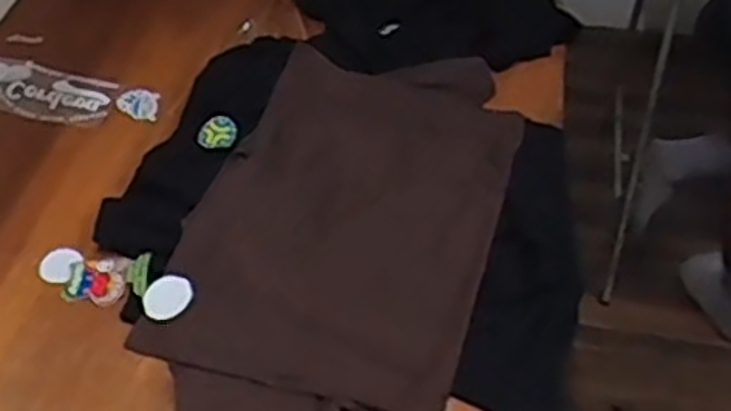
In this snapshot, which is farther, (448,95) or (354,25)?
(354,25)

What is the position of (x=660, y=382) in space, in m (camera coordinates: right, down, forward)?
(0.592, 0.360, 1.973)

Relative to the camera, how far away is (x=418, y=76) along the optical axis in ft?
4.380

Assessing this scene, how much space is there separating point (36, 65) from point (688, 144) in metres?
1.281

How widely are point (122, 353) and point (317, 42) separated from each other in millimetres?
566

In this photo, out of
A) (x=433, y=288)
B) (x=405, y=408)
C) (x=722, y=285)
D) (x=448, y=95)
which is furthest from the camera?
(x=722, y=285)

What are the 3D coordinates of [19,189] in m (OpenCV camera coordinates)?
(-0.463, -0.022, 1.188)

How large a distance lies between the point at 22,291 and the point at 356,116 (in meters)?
0.490

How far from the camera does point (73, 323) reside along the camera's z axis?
1.032m

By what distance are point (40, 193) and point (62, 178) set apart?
3.9 cm

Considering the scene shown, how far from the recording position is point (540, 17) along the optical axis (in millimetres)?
1445

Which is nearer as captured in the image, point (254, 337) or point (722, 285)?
point (254, 337)

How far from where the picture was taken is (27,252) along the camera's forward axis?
1.110m

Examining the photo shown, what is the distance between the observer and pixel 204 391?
0.963 meters

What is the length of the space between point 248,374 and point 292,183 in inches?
11.18

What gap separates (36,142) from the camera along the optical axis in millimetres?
1257

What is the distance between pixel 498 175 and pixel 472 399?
34.1 cm

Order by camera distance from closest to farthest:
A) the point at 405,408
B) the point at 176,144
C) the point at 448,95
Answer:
the point at 405,408, the point at 176,144, the point at 448,95

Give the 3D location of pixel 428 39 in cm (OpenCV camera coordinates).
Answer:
(9.4, -25.4, 143.5)

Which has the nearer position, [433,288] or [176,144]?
[433,288]

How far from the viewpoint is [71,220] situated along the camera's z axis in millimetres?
1152

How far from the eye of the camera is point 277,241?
109.3 centimetres

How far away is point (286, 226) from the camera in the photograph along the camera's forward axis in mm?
1111
